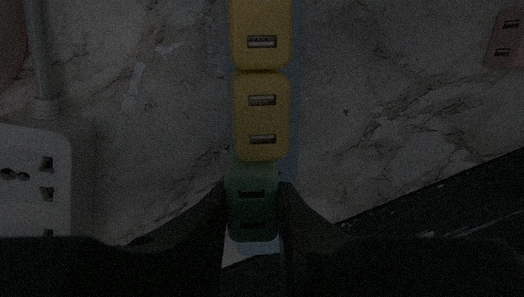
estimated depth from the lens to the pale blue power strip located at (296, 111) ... 0.169 m
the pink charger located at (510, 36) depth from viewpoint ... 0.188 m
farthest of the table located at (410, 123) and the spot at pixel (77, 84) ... the table located at (410, 123)
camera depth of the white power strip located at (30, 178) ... 0.163 m
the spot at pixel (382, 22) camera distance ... 0.189 m
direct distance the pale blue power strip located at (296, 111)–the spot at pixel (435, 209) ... 0.177 m
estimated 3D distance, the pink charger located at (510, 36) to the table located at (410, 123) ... 0.084 m
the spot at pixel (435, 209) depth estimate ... 0.249 m
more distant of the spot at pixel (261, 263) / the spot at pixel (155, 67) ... the spot at pixel (261, 263)
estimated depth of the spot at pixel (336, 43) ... 0.190 m
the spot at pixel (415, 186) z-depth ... 0.237 m
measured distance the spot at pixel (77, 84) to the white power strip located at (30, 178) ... 0.062 m
